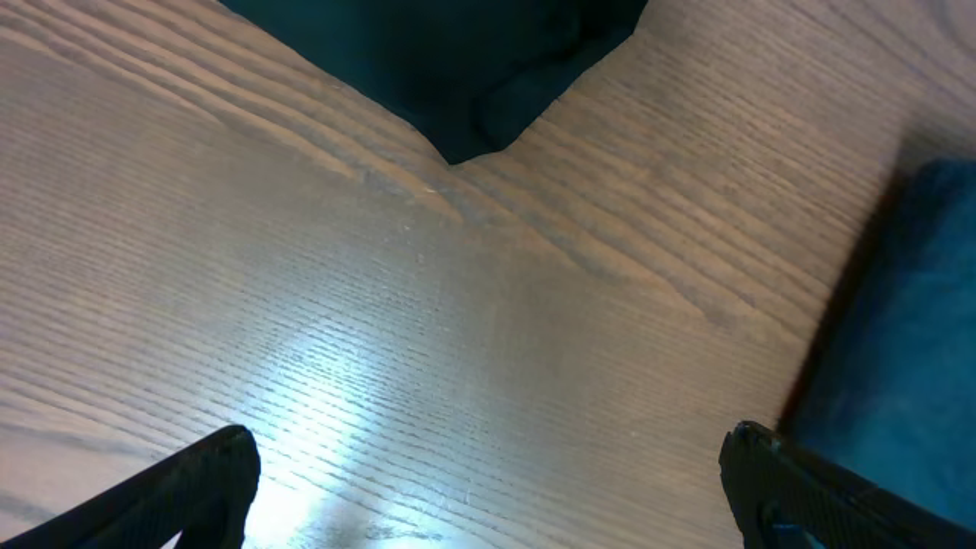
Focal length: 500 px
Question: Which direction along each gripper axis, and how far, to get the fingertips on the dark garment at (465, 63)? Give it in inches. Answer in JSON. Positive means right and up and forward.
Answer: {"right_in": -0.5, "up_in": 2.3, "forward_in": 7.0}

